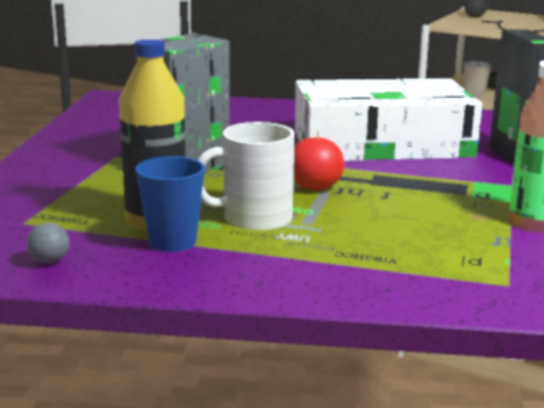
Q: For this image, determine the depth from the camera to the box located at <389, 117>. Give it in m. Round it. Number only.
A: 1.12
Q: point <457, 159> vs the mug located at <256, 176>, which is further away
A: point <457, 159>
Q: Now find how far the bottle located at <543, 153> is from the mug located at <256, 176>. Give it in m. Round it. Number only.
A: 0.31
